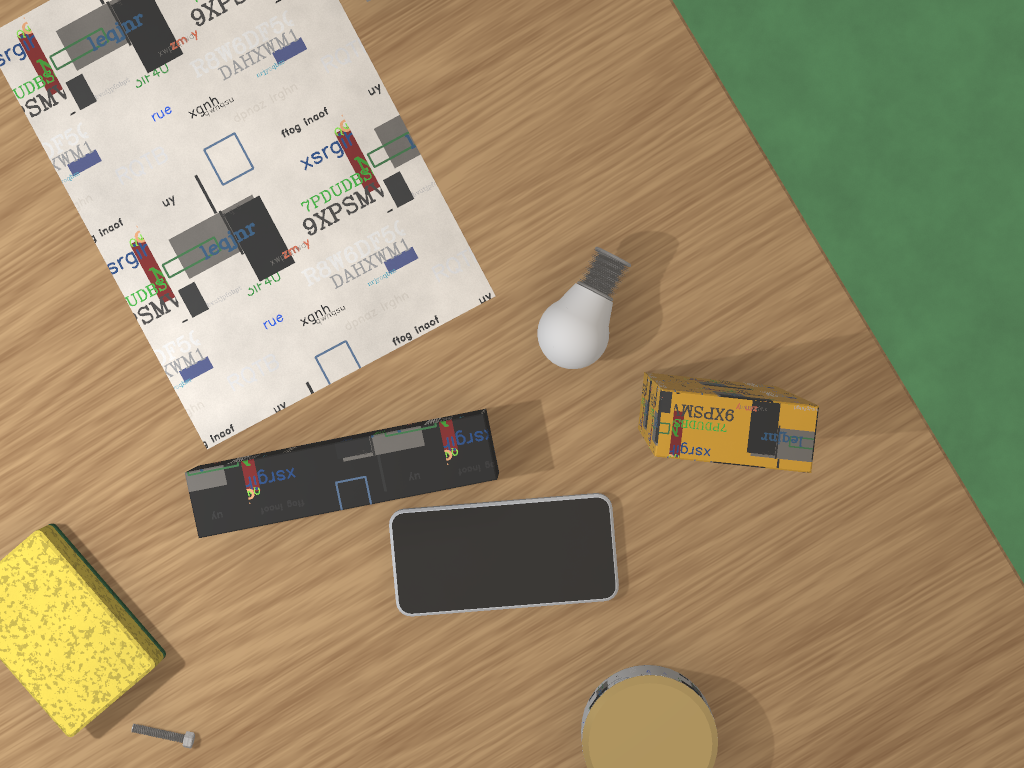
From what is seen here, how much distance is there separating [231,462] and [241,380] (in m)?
0.058

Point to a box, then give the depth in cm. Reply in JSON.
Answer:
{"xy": [342, 473], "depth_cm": 97.0}

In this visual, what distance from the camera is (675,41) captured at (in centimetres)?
98.7

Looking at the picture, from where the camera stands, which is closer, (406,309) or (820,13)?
(406,309)

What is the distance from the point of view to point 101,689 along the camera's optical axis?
99.0 centimetres

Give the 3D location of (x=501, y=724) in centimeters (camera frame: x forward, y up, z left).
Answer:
(101.7, -22.0, 0.7)

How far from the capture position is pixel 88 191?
3.287 feet

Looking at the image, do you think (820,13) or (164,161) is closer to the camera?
(164,161)

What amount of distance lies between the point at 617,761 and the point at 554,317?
0.280 meters

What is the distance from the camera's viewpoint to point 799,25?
1.616m

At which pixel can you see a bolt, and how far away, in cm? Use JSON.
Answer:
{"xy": [165, 735], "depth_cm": 101.6}

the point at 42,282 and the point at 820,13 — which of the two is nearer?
the point at 42,282

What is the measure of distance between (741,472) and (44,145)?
19.29 inches

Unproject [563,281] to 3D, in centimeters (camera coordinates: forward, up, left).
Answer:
(99.8, 6.5, -3.3)

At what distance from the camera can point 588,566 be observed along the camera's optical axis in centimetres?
100.1

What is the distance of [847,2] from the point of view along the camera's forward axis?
1.613 metres

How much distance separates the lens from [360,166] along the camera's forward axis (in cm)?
99.7

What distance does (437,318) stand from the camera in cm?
100.1

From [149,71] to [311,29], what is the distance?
0.349ft
